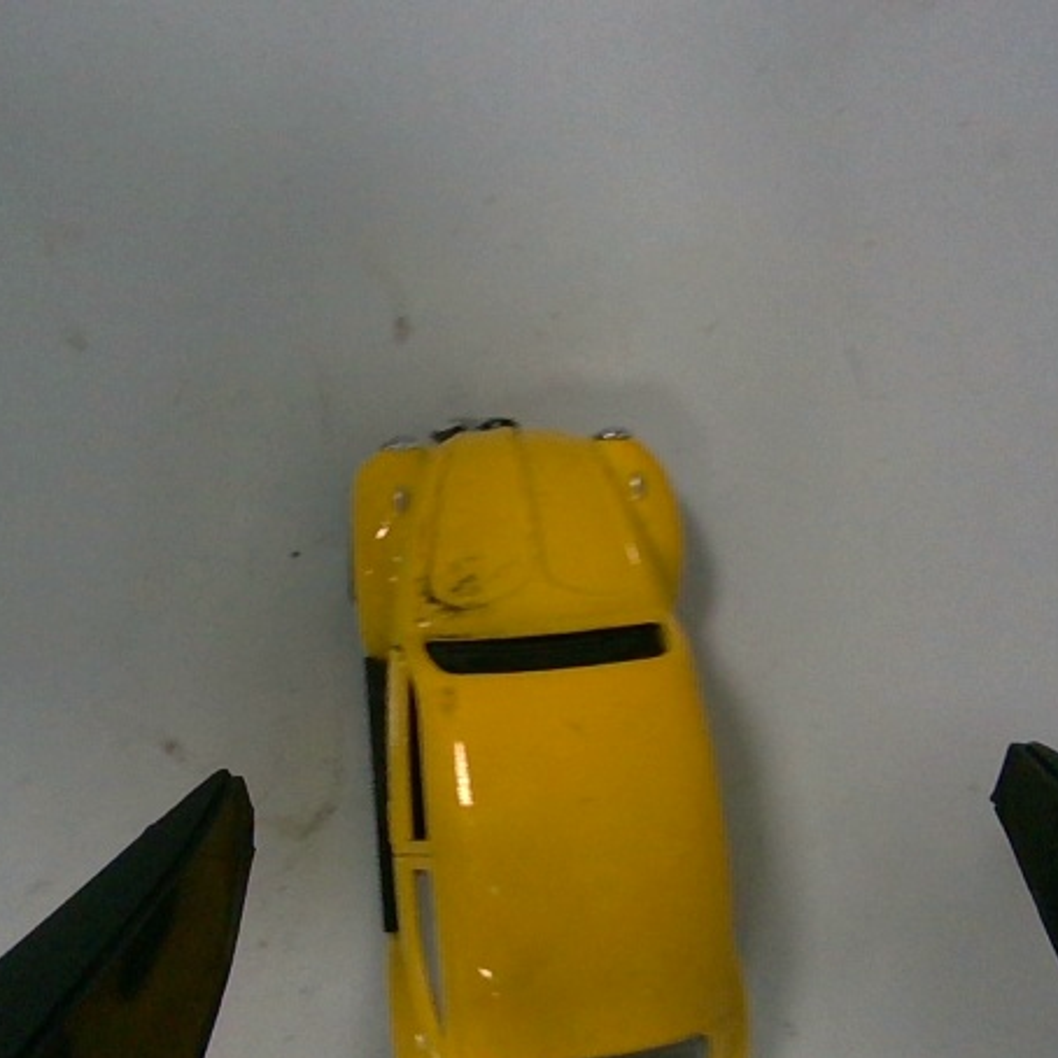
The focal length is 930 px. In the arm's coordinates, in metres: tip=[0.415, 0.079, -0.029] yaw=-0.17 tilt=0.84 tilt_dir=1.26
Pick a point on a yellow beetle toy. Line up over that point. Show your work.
Yellow beetle toy: pixel (546, 816)
Where the gripper would land: (577, 780)
Gap right in the image: about -0.003 m
Gap up in the image: about -0.004 m
Image right, in the arm's axes = (cos(yaw), sin(yaw)) = (cos(-0.17), sin(-0.17)) = (0.986, -0.169)
Image up, in the arm's axes = (-sin(yaw), cos(yaw)) = (0.169, 0.986)
Move = gap right * image right + gap up * image up = -0.003 * (0.986, -0.169) + (-0.004) * (0.169, 0.986) = (-0.004, -0.003) m
New position = tip + move = (0.415, 0.079) + (-0.004, -0.003) = (0.411, 0.076) m
Distance to move = sqrt((-0.004)^2 + (-0.003)^2) = 0.005 m
Lined up already (within 0.02 m)? 0.005 < 0.02, so yes
